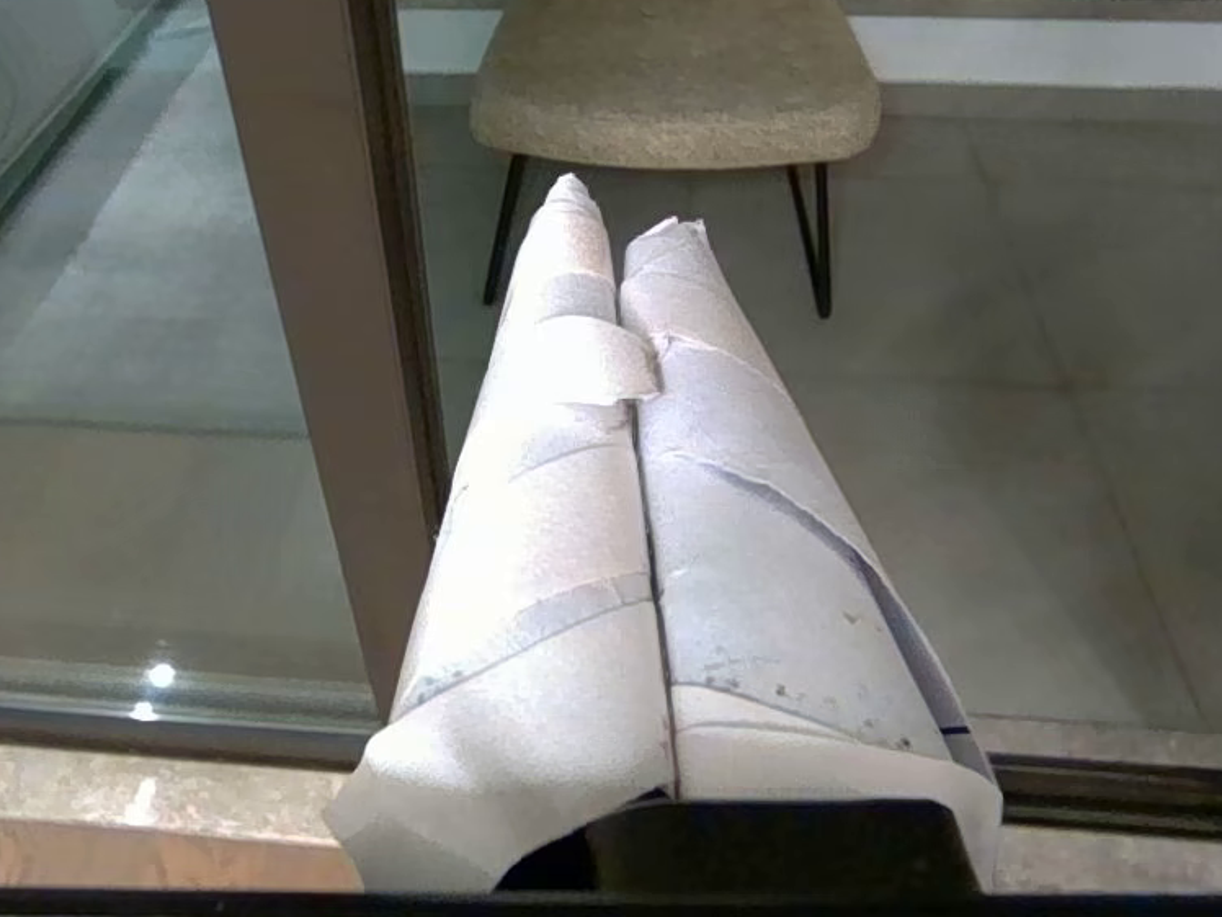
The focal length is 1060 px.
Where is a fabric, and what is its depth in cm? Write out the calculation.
Pixel: (706, 77)
Endpoints: (477, 73), (871, 73)
Apparent span = 871 − 477 = 394 px
True span ≈ 58.6 cm
Depth = focal length × true span / apparent span = 1060 × 58.6 / 394 = 157.7 cm
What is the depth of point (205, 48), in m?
0.609
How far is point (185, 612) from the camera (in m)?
1.028
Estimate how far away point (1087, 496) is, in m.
1.460
